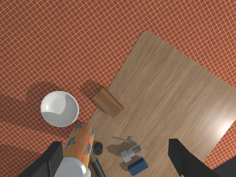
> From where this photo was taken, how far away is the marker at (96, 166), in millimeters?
About 371 millimeters
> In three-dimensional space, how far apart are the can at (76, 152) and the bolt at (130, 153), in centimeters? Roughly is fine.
About 16 centimeters
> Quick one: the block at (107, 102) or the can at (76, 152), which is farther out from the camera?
The block
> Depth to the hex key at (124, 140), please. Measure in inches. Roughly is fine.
About 15 inches
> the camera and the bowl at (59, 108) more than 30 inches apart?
No
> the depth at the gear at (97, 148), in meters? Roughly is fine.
About 0.36 meters
